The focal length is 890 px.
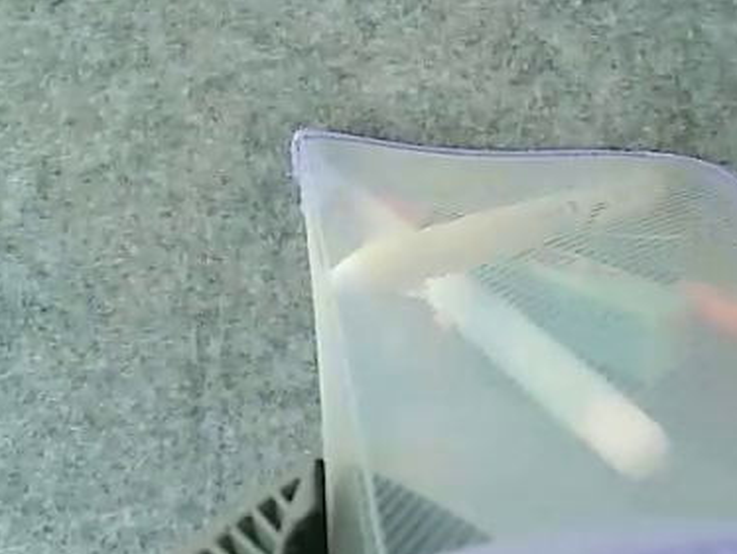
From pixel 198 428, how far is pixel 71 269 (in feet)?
0.213

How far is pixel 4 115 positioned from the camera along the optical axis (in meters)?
0.297

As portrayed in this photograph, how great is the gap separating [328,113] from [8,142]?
4.06 inches

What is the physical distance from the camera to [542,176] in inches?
10.59

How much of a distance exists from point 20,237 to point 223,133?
72 millimetres

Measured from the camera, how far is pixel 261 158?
28.6cm

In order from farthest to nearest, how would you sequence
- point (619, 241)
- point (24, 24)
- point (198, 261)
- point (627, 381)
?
point (24, 24), point (198, 261), point (619, 241), point (627, 381)

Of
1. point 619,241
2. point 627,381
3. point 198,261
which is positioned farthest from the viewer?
point 198,261

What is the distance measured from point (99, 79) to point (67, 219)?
0.155 ft

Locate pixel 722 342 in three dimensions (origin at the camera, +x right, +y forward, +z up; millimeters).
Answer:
(93, 231, -17)

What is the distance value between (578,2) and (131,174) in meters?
0.152

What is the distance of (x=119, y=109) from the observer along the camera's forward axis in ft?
0.965

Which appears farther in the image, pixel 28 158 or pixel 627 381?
pixel 28 158

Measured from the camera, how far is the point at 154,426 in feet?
0.884

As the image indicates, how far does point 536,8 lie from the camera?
0.952 feet

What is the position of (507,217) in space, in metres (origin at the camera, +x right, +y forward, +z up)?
(0.040, 0.258, 0.017)

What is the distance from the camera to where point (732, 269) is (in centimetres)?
24.8

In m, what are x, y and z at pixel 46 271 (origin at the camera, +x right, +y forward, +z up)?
(-0.101, 0.284, 0.002)

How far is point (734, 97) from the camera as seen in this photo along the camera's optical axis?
0.914ft

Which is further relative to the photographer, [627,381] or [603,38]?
[603,38]

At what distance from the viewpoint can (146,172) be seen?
28.8cm

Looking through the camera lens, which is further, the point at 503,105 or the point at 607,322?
the point at 503,105

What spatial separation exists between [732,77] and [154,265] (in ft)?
0.620
